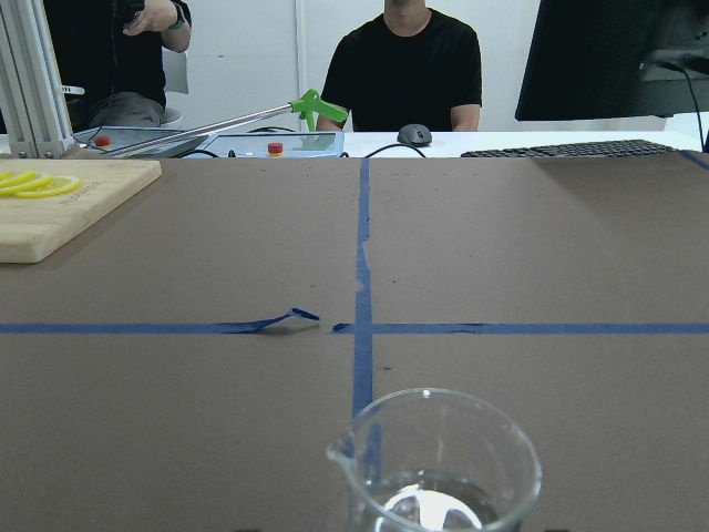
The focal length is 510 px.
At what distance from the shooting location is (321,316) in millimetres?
308

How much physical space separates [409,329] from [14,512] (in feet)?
0.648

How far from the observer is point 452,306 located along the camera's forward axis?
0.319m

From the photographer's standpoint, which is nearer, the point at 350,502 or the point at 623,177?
the point at 350,502

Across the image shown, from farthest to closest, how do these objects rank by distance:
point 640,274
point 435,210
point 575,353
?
point 435,210 → point 640,274 → point 575,353

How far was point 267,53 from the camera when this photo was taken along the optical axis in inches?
93.24

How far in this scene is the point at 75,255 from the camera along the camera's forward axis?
38.8cm

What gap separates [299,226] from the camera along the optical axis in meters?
0.443

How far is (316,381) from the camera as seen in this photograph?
253mm

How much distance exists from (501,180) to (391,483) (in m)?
0.438

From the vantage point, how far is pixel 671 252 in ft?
1.287

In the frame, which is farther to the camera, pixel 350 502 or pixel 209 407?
pixel 209 407

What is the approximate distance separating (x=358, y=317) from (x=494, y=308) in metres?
0.085

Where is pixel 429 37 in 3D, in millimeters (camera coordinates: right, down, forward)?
(218, -674, 1521)

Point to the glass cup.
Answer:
(438,467)

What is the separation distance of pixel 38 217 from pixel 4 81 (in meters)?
0.287

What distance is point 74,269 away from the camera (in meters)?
0.367

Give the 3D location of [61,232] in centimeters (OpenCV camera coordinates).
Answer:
(-22.9, -2.5, 39.8)

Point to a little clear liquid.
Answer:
(438, 504)
